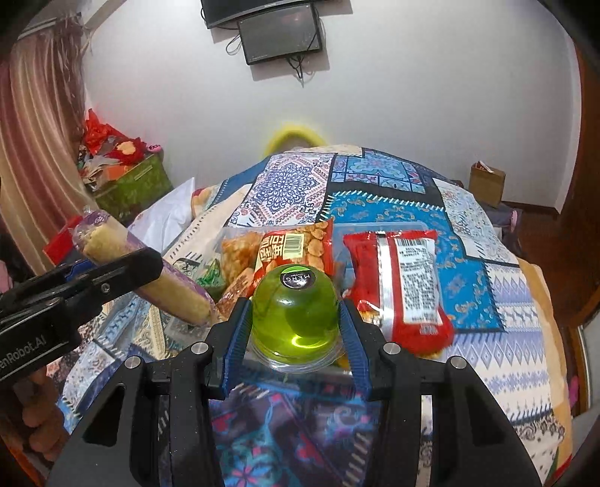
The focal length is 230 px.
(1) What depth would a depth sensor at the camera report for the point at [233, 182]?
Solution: 64.2cm
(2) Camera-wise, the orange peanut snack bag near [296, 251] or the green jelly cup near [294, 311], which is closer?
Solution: the green jelly cup
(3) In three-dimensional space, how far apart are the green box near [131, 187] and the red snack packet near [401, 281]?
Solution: 155.8cm
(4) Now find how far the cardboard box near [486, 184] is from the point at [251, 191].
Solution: 112.0cm
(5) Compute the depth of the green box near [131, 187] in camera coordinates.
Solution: 117.8cm
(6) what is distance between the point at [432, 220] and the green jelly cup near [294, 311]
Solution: 34.1cm
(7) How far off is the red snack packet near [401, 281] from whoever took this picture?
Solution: 15.5cm
